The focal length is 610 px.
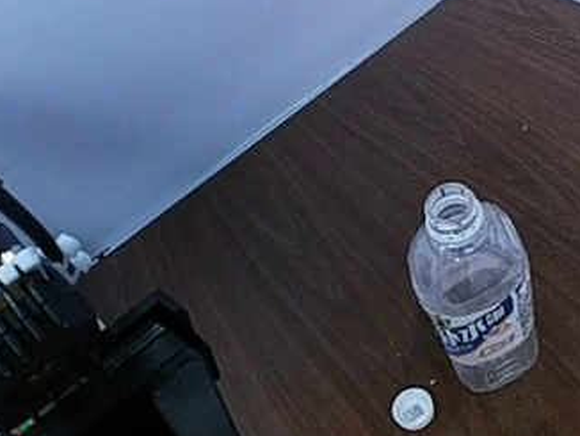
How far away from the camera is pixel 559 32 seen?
23.54 inches

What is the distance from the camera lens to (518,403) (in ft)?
1.34

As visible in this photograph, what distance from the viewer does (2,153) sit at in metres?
0.60

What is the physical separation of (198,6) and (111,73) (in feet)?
0.40

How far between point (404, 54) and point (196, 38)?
0.794 ft

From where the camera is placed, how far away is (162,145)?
2.305ft

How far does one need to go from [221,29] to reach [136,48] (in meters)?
0.10

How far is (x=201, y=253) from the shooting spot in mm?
627

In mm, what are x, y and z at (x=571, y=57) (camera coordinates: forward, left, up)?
(571, -299, 158)

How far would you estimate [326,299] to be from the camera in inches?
20.88

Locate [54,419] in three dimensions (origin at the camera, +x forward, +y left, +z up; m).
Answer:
(0.166, 0.069, -0.062)

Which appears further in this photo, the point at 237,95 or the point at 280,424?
the point at 237,95

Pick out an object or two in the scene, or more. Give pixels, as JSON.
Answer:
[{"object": "clear bottle", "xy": [475, 314]}]

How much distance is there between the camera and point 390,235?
21.42 inches

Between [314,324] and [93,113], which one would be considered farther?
[93,113]

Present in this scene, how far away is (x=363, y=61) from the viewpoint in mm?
712

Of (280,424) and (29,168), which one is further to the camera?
(29,168)

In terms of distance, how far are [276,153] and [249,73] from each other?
0.11m
